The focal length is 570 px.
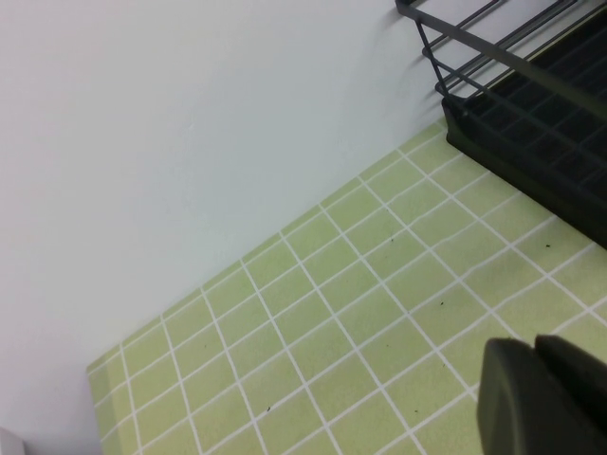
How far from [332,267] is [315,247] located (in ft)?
0.11

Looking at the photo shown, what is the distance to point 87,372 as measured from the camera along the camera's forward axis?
1.873 feet

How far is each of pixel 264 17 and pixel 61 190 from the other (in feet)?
0.69

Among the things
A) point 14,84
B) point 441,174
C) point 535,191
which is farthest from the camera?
point 441,174

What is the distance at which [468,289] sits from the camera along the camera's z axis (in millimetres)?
433

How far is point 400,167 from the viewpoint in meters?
0.56

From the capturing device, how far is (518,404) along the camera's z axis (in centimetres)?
8.4

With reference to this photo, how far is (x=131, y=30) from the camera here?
16.12 inches

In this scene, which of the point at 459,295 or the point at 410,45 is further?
the point at 410,45

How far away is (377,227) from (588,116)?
0.20 m

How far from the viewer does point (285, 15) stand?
45.1cm

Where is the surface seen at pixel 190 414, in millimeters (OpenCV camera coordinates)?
(-90, 148, 477)

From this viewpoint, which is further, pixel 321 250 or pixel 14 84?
pixel 321 250

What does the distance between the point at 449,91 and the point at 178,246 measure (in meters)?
0.30

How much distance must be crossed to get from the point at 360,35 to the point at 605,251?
0.26 metres

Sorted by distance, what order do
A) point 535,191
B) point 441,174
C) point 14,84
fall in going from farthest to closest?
1. point 441,174
2. point 535,191
3. point 14,84

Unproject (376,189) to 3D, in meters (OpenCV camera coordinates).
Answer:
(0.074, -0.045, 0.554)

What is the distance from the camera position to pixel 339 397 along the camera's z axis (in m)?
0.42

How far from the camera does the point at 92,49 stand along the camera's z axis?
1.330 feet

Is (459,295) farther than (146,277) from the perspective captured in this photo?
No

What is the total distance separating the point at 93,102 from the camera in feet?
1.40

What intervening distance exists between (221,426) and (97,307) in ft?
0.57

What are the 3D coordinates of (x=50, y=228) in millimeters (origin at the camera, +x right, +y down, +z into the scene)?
(-204, -6, 472)
